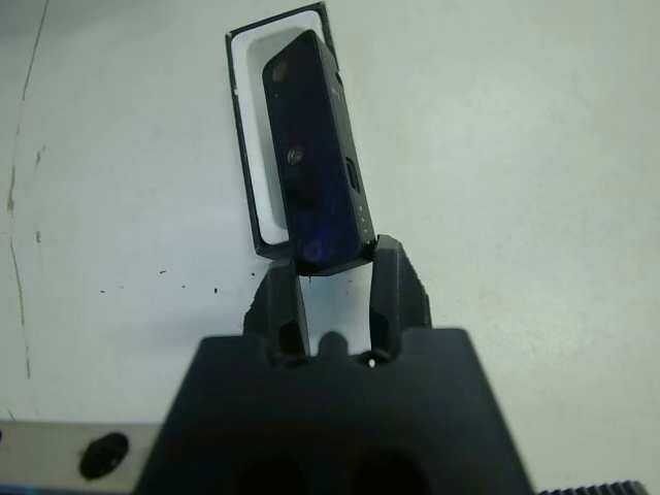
how far away is point 269,174 from point 487,61
Give it in m. Approximately 0.115 meters.
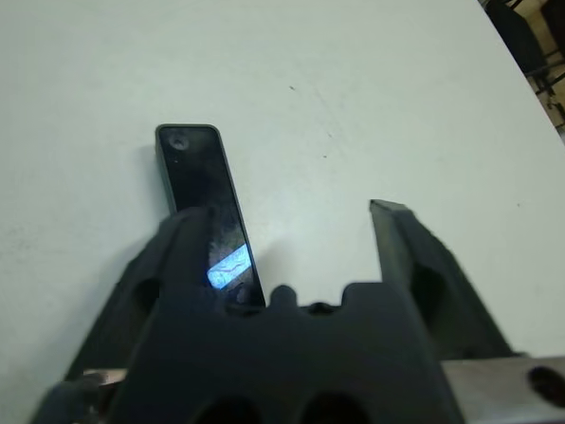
how far away is point 229,79 from point 82,337
Give it in m. Approximately 0.140 meters.
